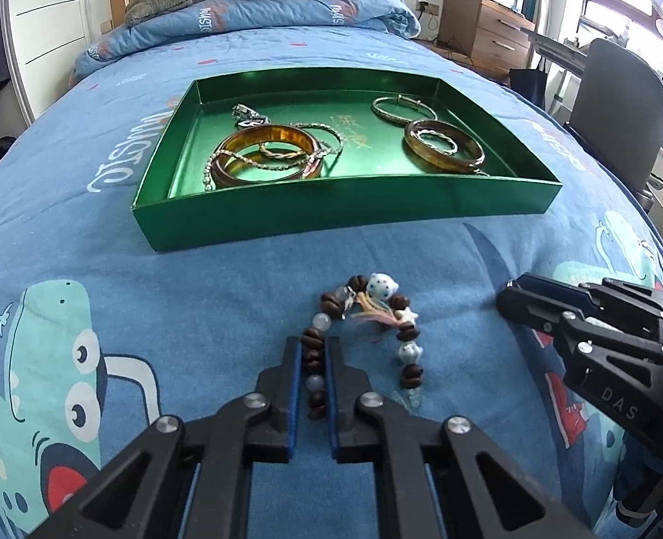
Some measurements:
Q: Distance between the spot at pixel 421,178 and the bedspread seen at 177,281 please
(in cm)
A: Approx. 13.9 cm.
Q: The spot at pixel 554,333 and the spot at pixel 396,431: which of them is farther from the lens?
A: The spot at pixel 554,333.
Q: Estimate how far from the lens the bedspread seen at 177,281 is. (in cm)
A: Approx. 13.4 cm.
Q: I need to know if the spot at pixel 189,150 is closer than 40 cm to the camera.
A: Yes.
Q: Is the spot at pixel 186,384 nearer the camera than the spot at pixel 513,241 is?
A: Yes.
